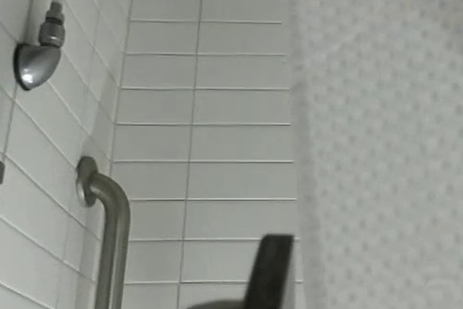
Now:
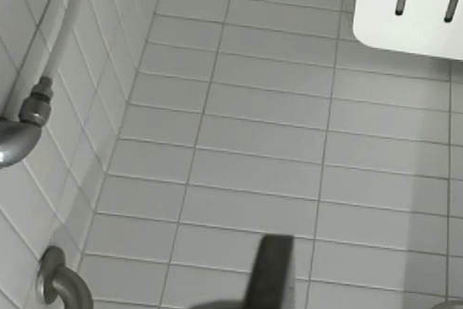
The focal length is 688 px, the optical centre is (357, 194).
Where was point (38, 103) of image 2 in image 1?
[53, 27]
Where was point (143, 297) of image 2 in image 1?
[171, 193]
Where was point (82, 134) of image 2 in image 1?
[93, 53]
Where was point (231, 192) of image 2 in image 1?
[235, 92]
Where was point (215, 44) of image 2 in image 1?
out of view
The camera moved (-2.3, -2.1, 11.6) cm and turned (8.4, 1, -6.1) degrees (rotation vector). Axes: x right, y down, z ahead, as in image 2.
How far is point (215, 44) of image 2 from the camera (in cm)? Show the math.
Same point in image 1: out of view, so can't triangulate
Depth by eye ≈ 138.9 cm
